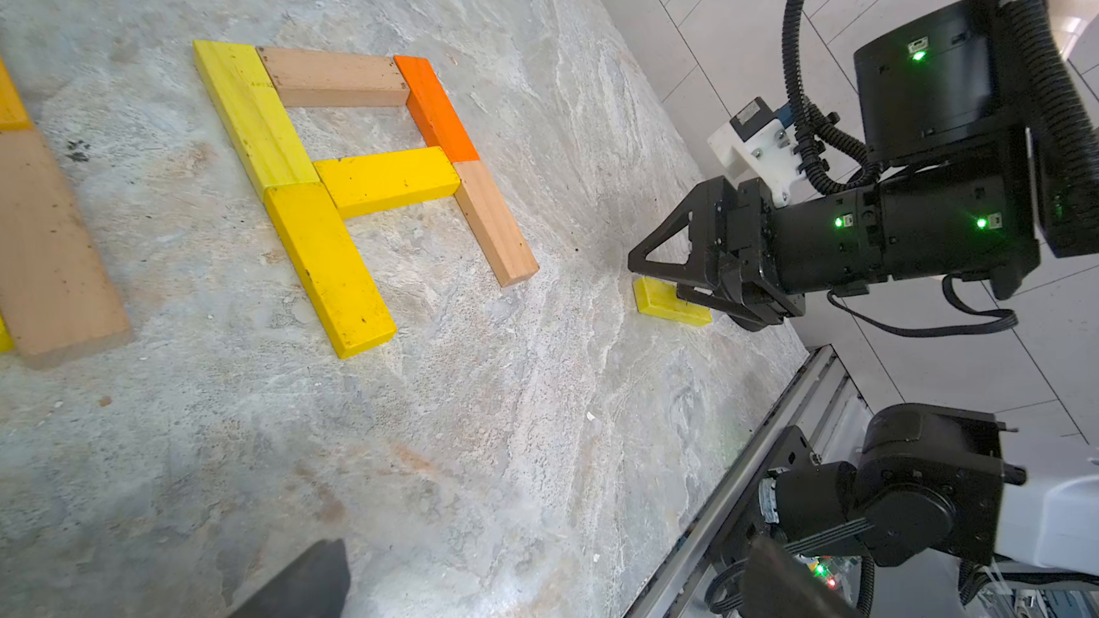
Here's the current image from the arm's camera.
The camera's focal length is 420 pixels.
The longest measurement of the yellow building block at (387, 180) is around 0.085 meters.
Relative to the camera, the orange block at (429, 104) sits at a depth of 0.309 meters.
The breadth of the yellow building block at (387, 180) is about 0.033 meters.
The yellow building block at (387, 180) appears at a camera distance of 0.260 meters.
